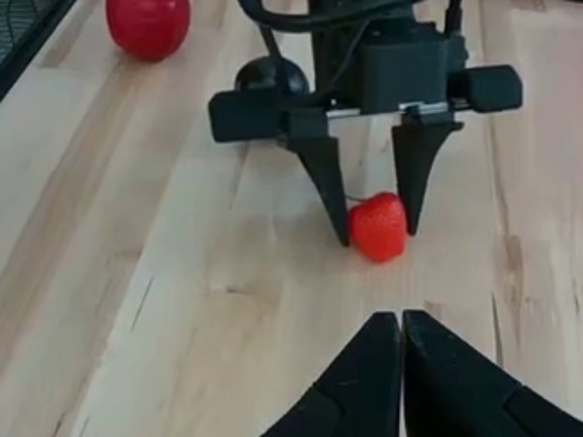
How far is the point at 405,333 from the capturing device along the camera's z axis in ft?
0.309

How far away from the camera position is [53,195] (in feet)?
1.313

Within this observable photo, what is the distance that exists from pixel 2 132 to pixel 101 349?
0.644 feet

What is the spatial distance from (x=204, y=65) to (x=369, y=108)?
0.789 ft

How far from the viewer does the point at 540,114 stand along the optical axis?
18.94 inches

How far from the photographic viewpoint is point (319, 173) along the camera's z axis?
0.346 m

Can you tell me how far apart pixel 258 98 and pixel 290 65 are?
0.121m

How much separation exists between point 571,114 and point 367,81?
278 millimetres

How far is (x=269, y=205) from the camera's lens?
402 mm

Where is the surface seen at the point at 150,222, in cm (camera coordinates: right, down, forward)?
(-8.9, 0.3, 38.8)

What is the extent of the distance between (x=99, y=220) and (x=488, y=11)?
431 mm

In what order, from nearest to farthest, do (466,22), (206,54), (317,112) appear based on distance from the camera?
(317,112)
(206,54)
(466,22)

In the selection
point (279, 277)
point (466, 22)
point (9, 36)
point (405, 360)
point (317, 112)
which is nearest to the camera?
point (405, 360)

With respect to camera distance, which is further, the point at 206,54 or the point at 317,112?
the point at 206,54

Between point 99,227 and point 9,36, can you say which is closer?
point 99,227

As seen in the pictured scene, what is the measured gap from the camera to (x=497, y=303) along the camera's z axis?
35.5cm

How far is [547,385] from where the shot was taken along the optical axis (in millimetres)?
319

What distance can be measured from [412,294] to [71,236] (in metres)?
0.215

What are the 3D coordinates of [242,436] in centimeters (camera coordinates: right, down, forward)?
(-2.5, 11.1, 29.9)

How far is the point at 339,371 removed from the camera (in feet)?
0.260

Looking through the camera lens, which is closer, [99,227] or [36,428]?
[36,428]

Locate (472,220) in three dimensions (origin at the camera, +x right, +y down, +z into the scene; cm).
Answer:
(12.7, 0.1, 40.0)

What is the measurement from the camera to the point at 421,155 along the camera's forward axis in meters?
0.354
